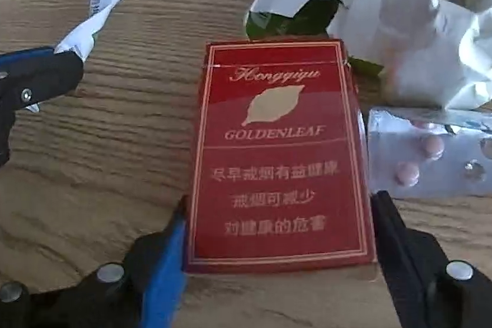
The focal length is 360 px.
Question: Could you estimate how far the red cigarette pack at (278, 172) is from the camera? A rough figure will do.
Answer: 11 centimetres

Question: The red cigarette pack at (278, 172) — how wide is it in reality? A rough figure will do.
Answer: 5 centimetres

